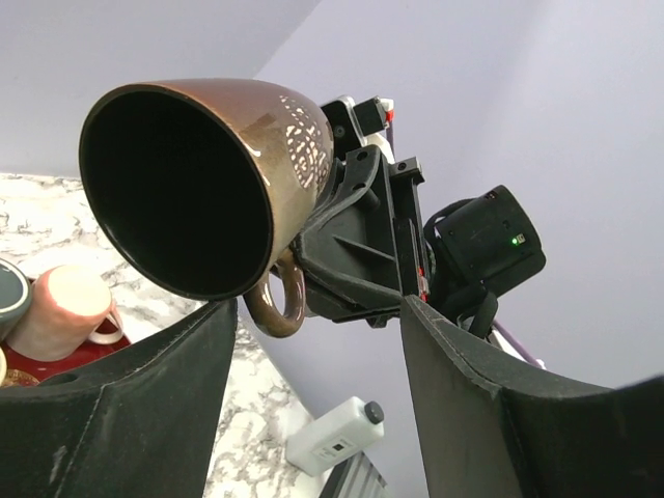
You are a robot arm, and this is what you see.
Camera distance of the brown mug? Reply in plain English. The brown mug sits 14.8 cm from the camera.
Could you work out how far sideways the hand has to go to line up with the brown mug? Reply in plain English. The left-right offset of the brown mug with respect to the end effector is 5.1 cm to the left.
